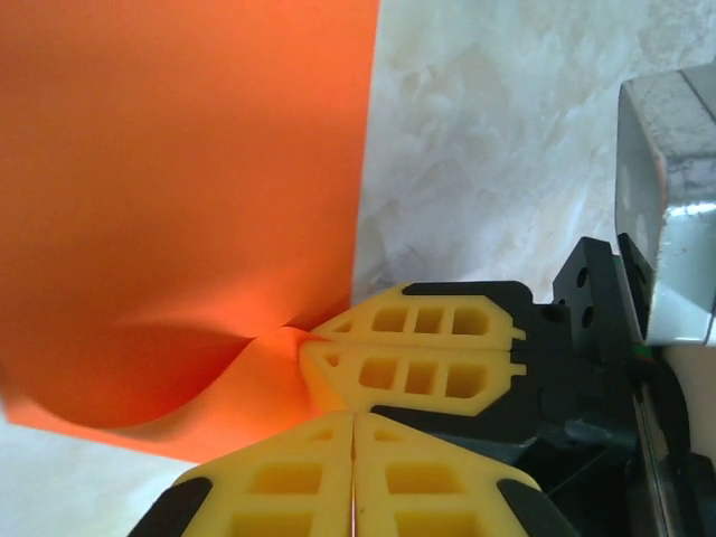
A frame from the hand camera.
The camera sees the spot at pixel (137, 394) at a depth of 10.7 cm.
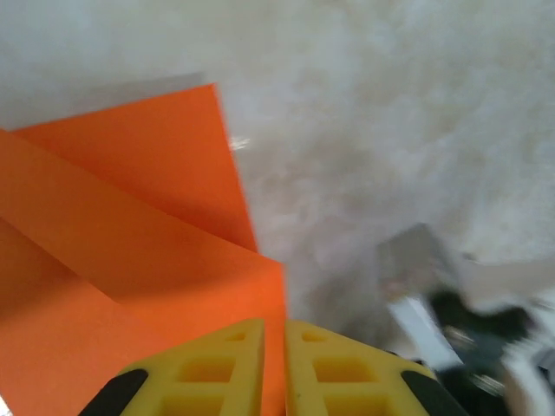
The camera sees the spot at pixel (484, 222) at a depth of 27.0 cm.
